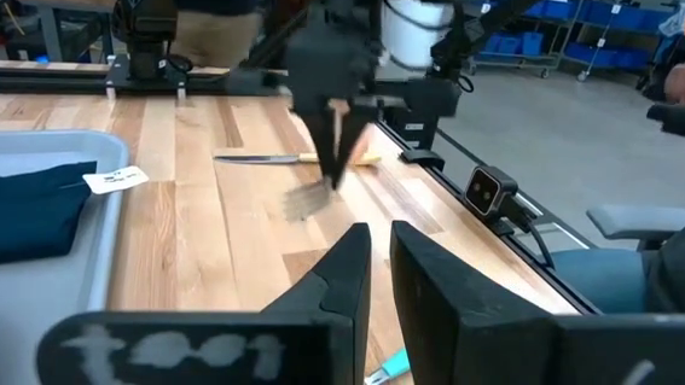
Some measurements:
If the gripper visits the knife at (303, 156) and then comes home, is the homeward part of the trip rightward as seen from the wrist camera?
yes
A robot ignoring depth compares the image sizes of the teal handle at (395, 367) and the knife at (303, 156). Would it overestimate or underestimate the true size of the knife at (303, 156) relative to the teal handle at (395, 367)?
underestimate
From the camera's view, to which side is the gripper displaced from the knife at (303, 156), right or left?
right
